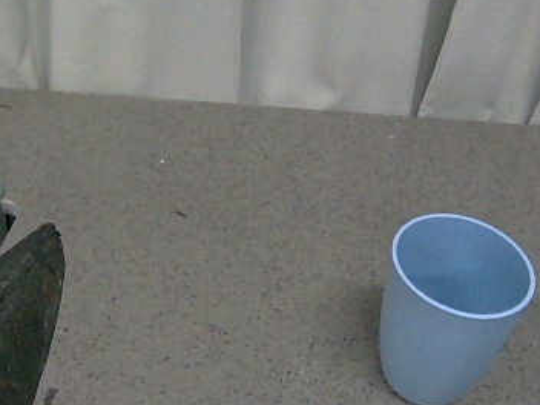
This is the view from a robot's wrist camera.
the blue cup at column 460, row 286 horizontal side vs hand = right
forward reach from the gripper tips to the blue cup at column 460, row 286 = 20.6 cm
